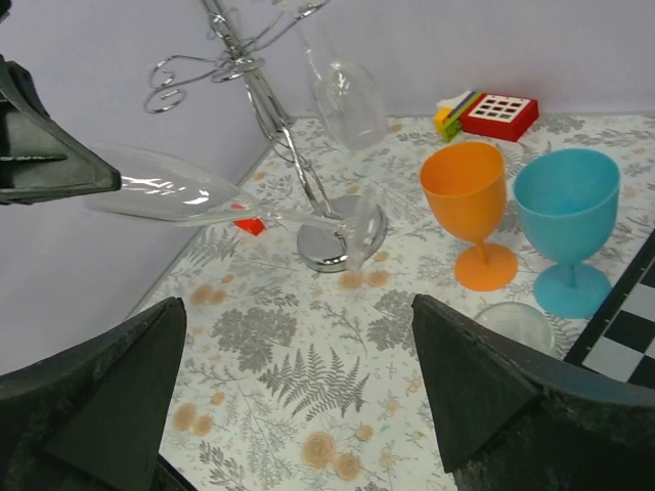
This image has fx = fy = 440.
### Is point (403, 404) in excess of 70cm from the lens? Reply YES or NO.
NO

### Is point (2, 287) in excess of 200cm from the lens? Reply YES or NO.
NO

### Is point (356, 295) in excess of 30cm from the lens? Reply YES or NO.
YES

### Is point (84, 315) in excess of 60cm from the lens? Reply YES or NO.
YES

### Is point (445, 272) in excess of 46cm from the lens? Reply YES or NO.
YES

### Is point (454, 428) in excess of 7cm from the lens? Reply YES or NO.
YES

